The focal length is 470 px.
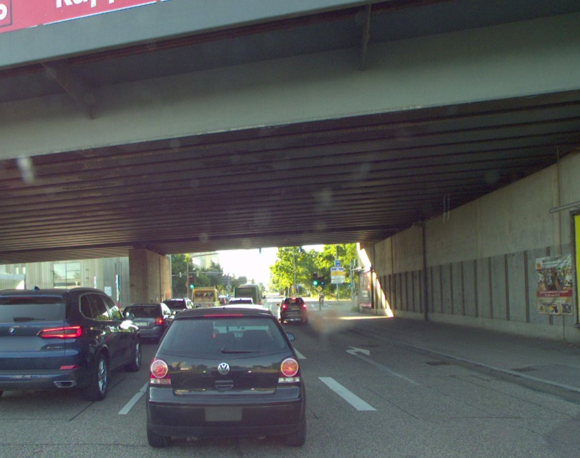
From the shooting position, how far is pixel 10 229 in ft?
67.3

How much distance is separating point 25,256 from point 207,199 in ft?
77.0

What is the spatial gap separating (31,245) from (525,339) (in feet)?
84.3

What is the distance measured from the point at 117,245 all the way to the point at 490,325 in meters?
22.8

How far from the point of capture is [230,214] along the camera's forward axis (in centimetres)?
2077

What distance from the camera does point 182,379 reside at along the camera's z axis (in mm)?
4262

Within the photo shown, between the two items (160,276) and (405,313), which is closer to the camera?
(405,313)

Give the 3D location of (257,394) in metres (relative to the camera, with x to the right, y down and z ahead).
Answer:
(-0.32, 1.52, 4.25)

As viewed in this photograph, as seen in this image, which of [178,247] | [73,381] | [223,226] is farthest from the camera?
[178,247]

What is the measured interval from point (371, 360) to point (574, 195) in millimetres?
6209

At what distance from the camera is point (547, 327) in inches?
535

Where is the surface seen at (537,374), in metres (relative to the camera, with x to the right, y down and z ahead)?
(4.14, 2.50, 8.64)

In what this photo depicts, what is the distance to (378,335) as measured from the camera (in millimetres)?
17106

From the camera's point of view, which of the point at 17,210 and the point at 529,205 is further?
the point at 17,210

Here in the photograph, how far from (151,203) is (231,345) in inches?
535

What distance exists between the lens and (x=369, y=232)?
30050mm

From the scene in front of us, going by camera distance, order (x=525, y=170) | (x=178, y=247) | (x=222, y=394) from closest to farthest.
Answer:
(x=222, y=394), (x=525, y=170), (x=178, y=247)

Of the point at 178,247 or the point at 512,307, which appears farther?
the point at 178,247

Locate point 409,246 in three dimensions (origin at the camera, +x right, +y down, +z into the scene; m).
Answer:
(5.75, 1.01, 25.17)

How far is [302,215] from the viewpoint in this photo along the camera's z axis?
2196 cm

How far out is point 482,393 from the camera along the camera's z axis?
7.70 metres

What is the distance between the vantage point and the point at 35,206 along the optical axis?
16.0 m

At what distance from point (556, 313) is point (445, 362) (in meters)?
3.79
